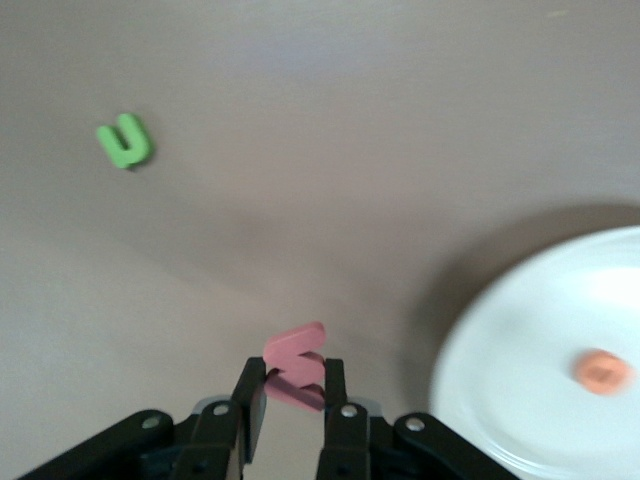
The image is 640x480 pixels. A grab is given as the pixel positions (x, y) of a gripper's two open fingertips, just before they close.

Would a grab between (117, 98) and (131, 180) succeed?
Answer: Yes

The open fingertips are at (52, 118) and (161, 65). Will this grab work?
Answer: No

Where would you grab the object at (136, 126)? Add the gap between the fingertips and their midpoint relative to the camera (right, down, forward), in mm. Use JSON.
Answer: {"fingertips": [[98, 159], [164, 123]], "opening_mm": 45, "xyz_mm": [-105, -54, 210]}

